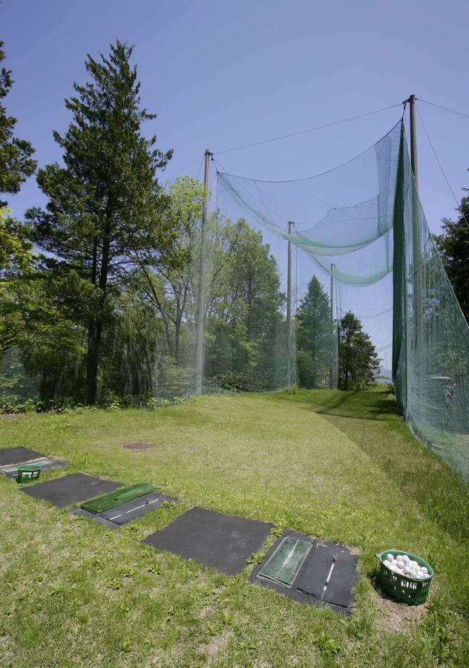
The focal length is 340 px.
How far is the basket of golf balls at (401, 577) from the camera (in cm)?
164.6
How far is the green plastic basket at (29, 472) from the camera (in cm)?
306.8
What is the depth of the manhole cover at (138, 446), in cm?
450.8
